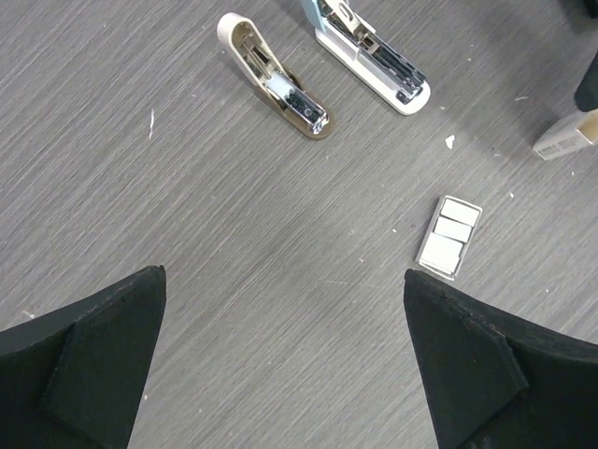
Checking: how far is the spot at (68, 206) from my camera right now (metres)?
0.328 metres.
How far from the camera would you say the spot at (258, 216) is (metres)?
0.322 metres.
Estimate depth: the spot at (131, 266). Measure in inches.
12.7 inches.
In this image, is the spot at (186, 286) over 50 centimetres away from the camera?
Nope.
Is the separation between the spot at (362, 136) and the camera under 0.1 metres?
Nope.
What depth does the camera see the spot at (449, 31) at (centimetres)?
32.4 centimetres.
